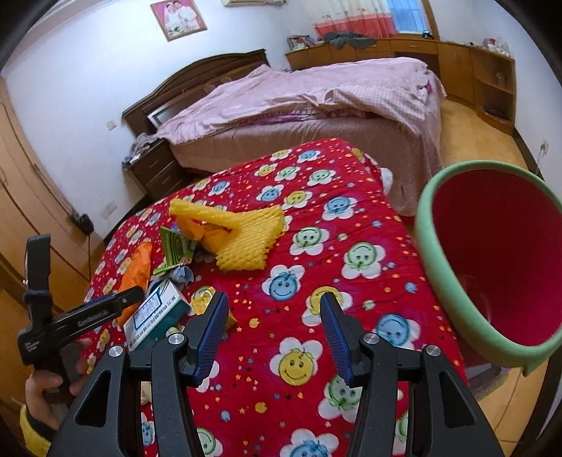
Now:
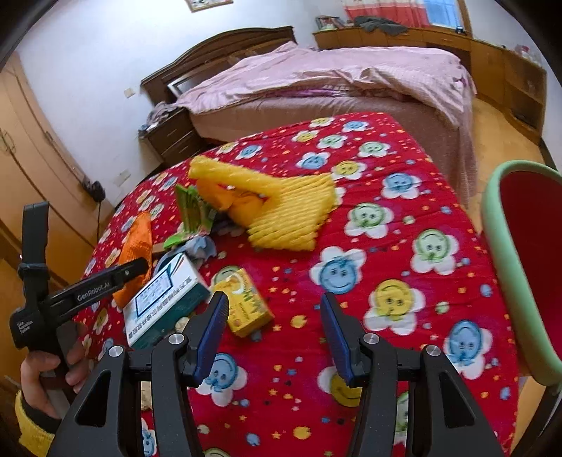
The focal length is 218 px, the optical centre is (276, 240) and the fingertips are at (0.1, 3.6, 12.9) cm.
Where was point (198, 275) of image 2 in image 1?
[181, 294]
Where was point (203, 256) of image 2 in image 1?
[184, 281]
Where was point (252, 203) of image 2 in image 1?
[219, 234]
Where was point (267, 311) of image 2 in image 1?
[232, 317]
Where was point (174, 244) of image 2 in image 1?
[161, 272]
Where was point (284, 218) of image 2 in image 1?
[241, 246]
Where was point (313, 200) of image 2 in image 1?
[264, 229]
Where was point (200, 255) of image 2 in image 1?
[181, 280]
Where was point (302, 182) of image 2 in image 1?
[257, 215]
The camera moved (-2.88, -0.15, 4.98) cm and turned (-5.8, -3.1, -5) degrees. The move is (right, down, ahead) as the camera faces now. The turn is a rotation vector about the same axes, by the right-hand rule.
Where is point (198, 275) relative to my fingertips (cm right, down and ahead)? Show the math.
Same point in image 1: (181, 294)
Lens distortion: too large to triangulate
Depth by eye ≈ 17.1 cm
Right of the camera ≈ -6.4 cm
Down from the camera ≈ 2.9 cm
From the fingertips = (right, down, depth) - fingertips = (-6.4, 2.9, 17.1) - (0.1, 3.6, 12.9) = (-6.5, -0.7, 4.2) cm
Between the fingers? no
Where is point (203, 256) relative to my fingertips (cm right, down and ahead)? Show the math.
Same point in image 1: (184, 281)
Lens distortion: small
With the camera's turn undone = (184, 281) rotated by (5.8, 3.1, 5) degrees = (196, 251)
Disparity in x = 196 - 203 = -7 px, too small to triangulate
Depth by eye ≈ 18.2 cm
Right of the camera ≈ -6.3 cm
Down from the camera ≈ 1.4 cm
From the fingertips = (right, down, depth) - fingertips = (-6.3, 1.4, 18.2) - (0.1, 3.6, 12.9) = (-6.4, -2.2, 5.3) cm
Between the fingers? no
